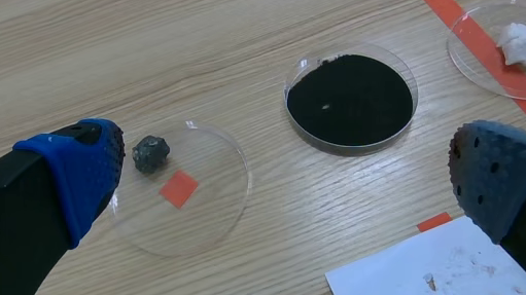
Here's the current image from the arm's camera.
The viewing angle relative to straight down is 30 deg.
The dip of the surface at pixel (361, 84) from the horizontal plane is 2 deg.
